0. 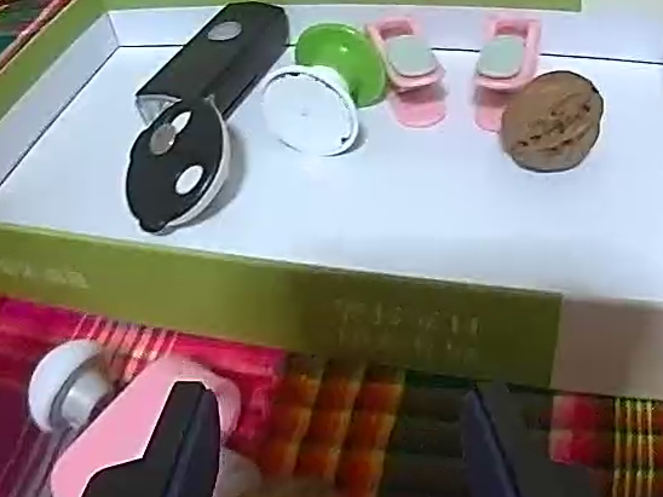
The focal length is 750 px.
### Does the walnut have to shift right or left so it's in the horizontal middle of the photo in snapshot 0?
left

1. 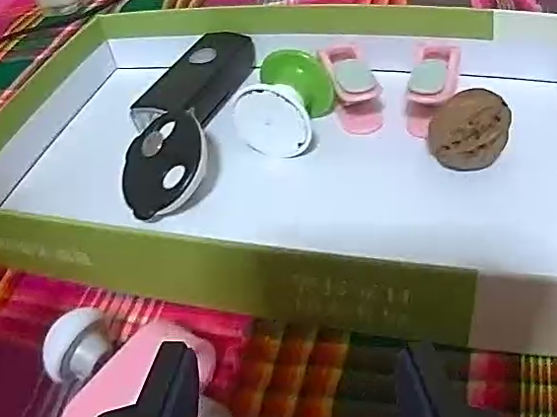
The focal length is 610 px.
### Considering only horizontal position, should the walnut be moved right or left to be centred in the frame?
left

